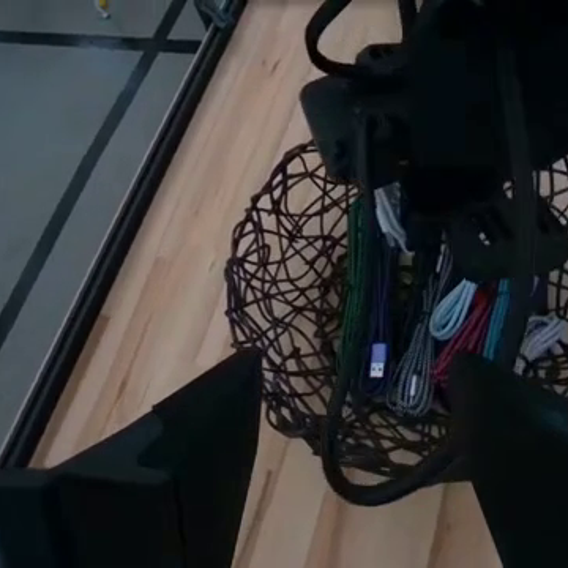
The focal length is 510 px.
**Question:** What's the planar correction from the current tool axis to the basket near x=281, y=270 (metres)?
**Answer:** left by 0.048 m / down by 0.102 m

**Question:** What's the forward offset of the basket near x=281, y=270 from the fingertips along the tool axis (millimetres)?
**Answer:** ~390 mm

